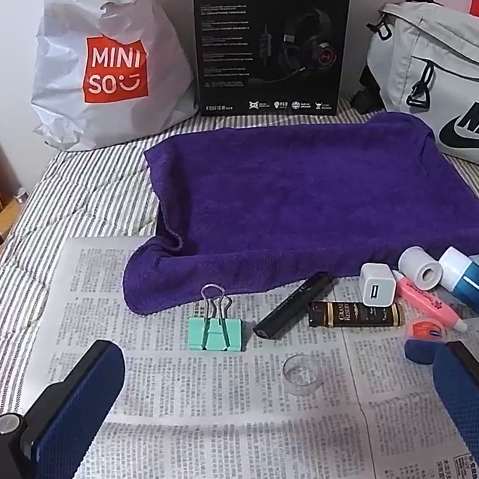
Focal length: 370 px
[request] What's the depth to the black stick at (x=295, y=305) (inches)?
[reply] Somewhere near 11.5 inches.
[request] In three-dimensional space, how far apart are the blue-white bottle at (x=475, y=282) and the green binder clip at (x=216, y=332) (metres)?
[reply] That's roughly 0.223 metres.
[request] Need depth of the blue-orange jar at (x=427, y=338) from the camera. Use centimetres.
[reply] It's 26.3 centimetres away.
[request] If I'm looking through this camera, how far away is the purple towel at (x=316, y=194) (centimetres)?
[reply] That's 40.7 centimetres.
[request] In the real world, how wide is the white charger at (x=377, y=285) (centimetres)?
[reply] Close to 3.1 centimetres.
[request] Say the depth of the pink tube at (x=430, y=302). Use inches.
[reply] Close to 11.8 inches.
